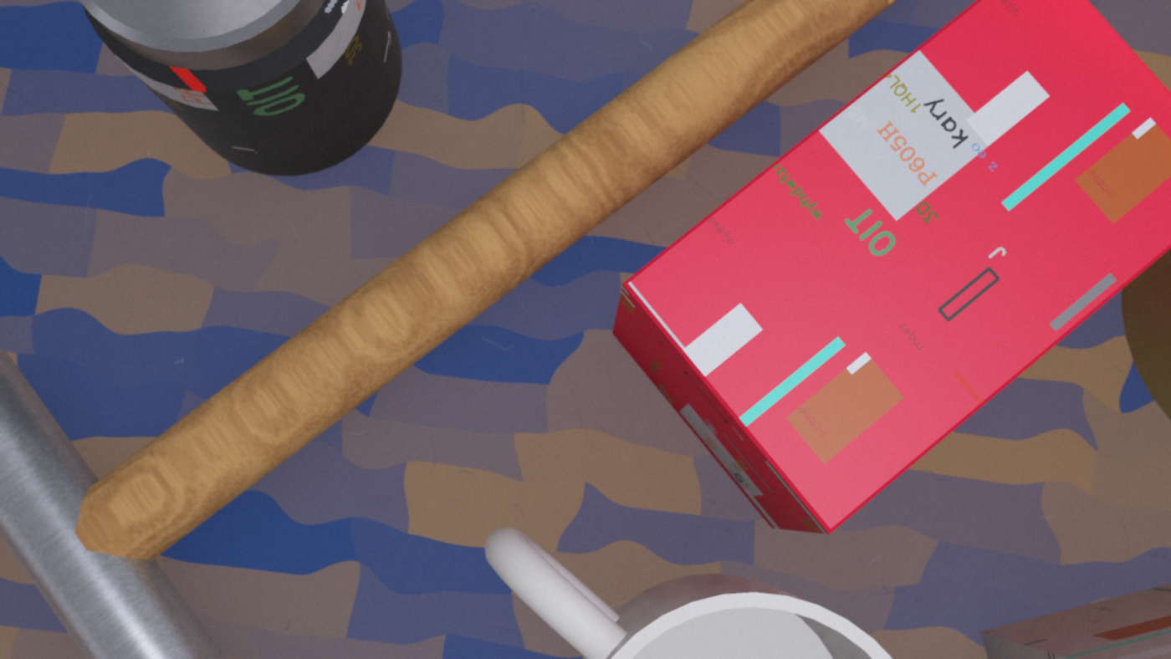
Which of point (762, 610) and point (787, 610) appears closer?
point (787, 610)

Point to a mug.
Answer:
(672, 610)

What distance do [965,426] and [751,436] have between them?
0.106 meters

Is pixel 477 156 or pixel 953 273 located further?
pixel 477 156

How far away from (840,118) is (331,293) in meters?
0.150

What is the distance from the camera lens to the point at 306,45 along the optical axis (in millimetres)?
282

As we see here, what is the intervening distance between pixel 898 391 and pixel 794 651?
0.099m

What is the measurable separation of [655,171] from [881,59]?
0.077 m

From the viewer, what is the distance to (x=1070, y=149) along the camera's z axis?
278mm

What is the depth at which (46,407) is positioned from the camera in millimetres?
341

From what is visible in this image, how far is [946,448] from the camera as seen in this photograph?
35.0 centimetres

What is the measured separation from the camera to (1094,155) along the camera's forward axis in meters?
0.278

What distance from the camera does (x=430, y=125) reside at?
36.2 cm

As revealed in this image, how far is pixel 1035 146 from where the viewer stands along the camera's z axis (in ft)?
0.913

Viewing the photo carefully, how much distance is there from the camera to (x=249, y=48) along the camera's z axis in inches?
10.58

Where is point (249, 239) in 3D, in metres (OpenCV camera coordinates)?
(-0.092, -0.025, 0.357)

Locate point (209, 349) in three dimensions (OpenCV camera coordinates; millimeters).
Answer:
(-102, 5, 353)

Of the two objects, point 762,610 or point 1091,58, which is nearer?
point 1091,58
